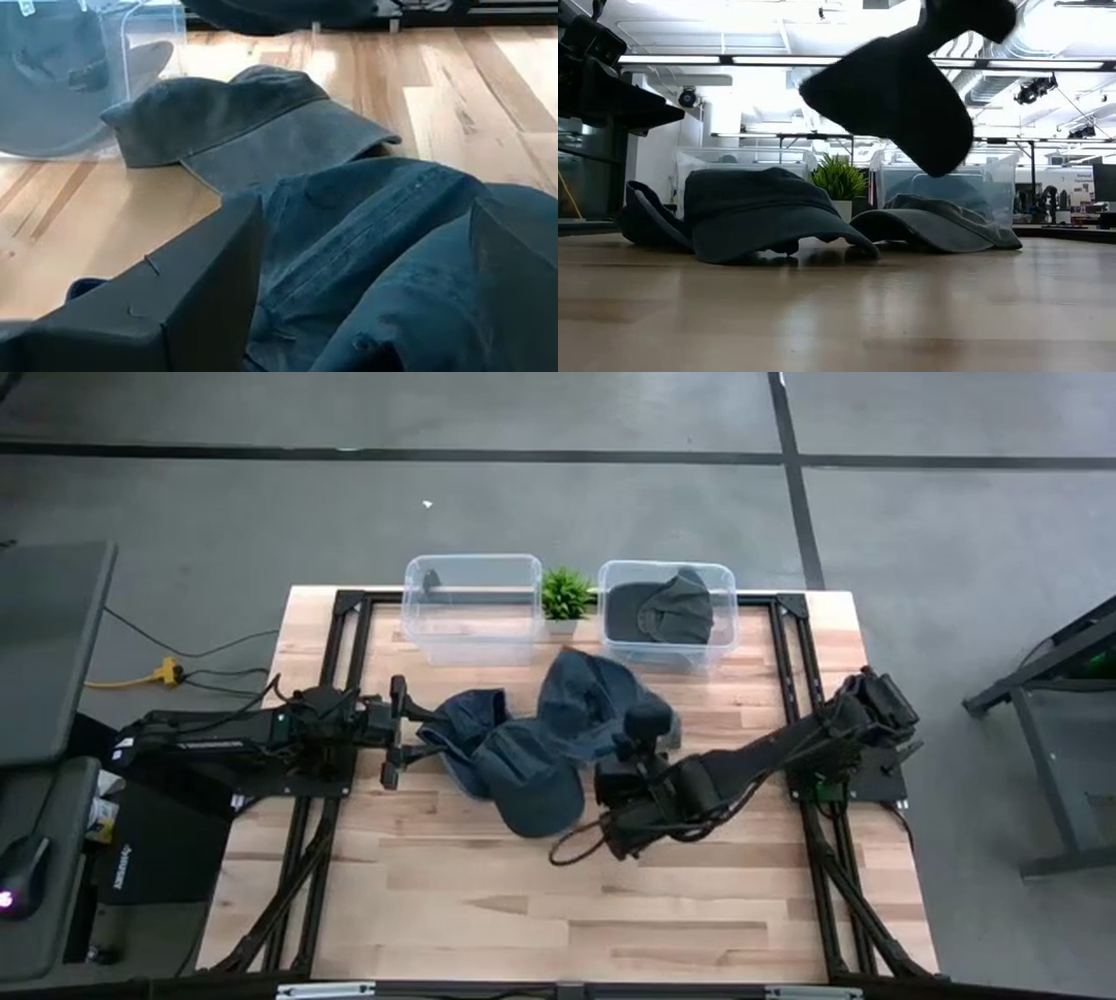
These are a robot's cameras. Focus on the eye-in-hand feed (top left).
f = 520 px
[request] Is the grey cap seen at <246, 128> leftward or rightward of the gripper?
A) right
B) left
[reply] B) left
[request] How far to go forward till I'm level with the grey cap seen at <246, 128>?
A) 280 mm
B) 1330 mm
C) 610 mm
D) 2900 mm
[reply] A) 280 mm
